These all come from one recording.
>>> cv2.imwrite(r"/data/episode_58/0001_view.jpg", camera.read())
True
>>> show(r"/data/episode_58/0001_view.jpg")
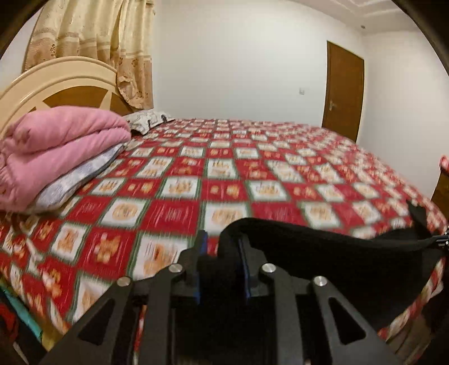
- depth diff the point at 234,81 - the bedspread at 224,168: 145.6 cm
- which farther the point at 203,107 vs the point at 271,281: The point at 203,107
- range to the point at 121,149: 56.8 cm
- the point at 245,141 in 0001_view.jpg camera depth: 73.8 cm
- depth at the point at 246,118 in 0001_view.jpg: 219.6 cm
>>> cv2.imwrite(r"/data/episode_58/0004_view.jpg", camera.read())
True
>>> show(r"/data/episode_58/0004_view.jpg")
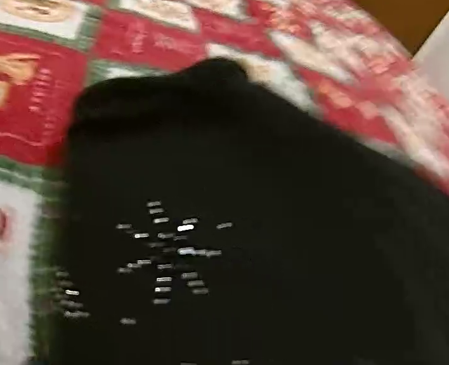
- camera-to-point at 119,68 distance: 20.5 cm
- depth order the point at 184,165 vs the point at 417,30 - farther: The point at 417,30
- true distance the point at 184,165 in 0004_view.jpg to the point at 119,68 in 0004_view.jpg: 9.8 cm
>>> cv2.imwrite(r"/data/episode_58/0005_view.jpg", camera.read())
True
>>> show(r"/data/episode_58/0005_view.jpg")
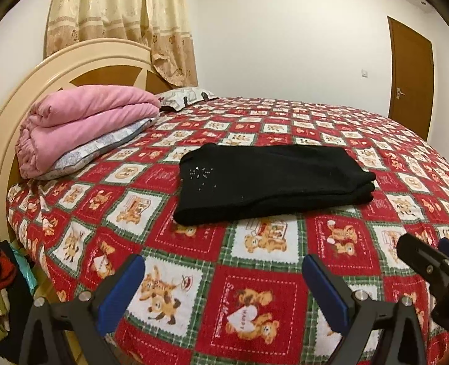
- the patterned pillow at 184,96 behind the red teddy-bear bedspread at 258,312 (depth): 89.3 cm
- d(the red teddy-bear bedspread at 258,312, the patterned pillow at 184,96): 112.2 cm
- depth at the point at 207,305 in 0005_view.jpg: 15.1 cm
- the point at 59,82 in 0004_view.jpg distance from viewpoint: 17.2 cm
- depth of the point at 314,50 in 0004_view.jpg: 43.3 cm
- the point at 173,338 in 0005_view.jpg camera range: 12.7 cm
